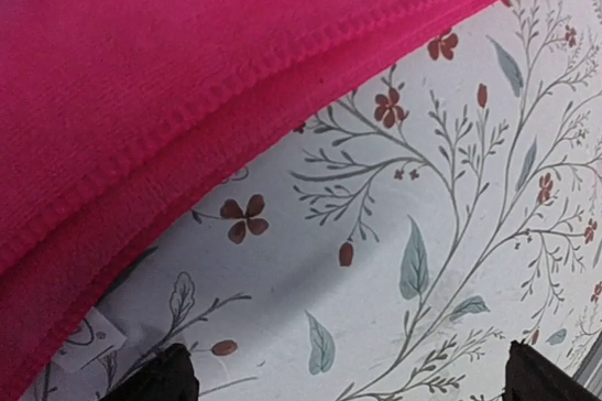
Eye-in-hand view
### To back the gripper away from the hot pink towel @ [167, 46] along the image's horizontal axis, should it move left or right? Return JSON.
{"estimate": "right"}

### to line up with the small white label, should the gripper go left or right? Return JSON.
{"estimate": "left"}

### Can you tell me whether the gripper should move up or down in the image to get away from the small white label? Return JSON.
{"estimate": "down"}

